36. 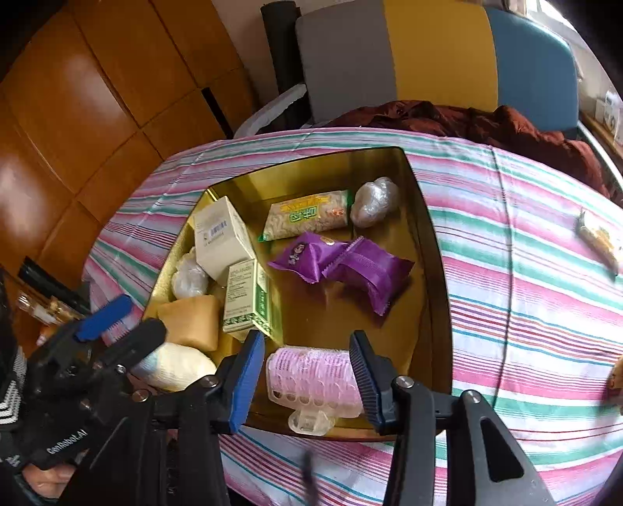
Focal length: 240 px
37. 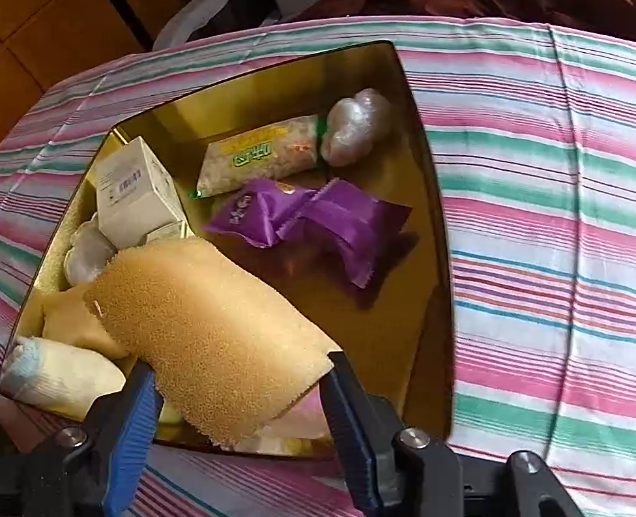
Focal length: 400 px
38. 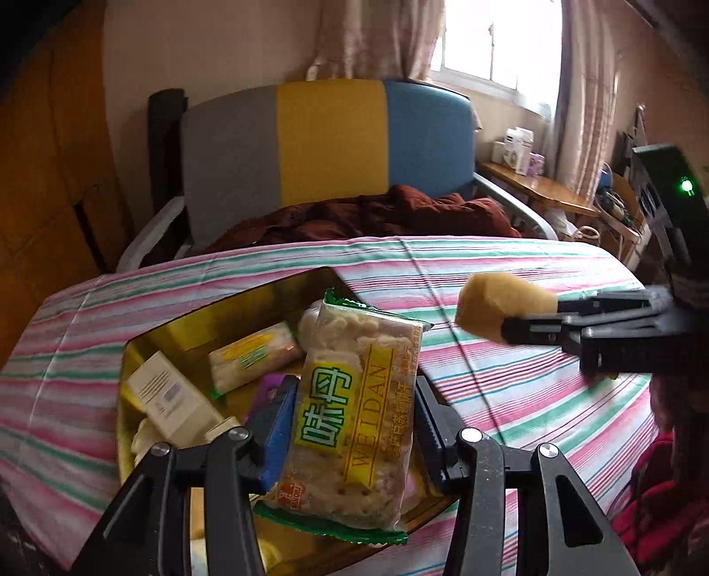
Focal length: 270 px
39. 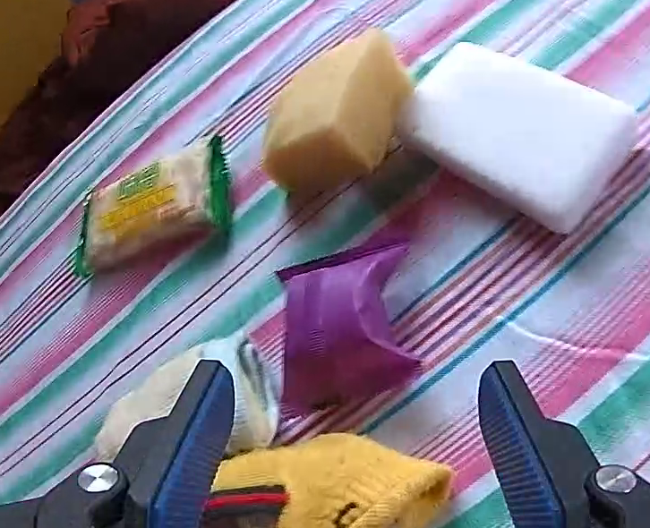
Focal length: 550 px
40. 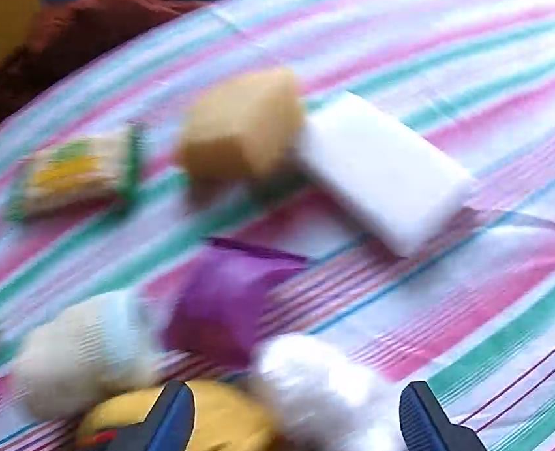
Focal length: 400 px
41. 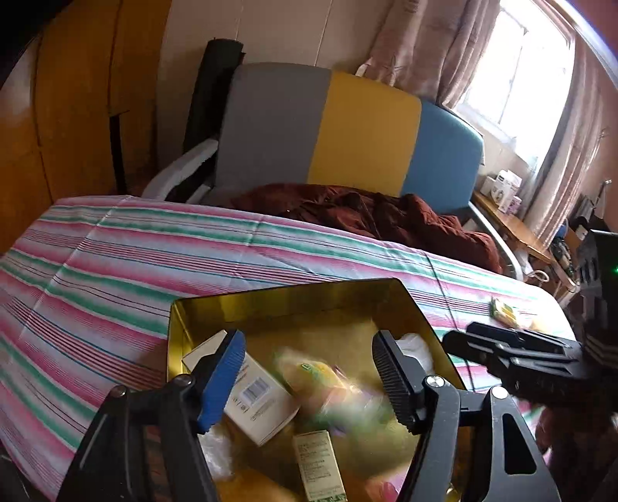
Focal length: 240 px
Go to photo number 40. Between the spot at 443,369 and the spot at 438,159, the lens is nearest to the spot at 443,369.
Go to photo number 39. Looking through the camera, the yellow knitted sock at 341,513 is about 15.1 centimetres away.
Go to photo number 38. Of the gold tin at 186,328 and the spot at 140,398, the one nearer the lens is the spot at 140,398.
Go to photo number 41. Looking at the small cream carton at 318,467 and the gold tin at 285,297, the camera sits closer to the small cream carton.
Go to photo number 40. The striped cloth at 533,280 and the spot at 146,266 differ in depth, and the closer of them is the striped cloth at 533,280.
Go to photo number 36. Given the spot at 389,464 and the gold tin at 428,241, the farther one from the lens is the gold tin at 428,241.
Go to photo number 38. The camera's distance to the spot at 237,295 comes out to 29.1 centimetres.
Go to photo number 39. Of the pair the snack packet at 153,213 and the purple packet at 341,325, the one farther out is the snack packet.
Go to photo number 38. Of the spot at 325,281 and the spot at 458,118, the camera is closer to the spot at 325,281.
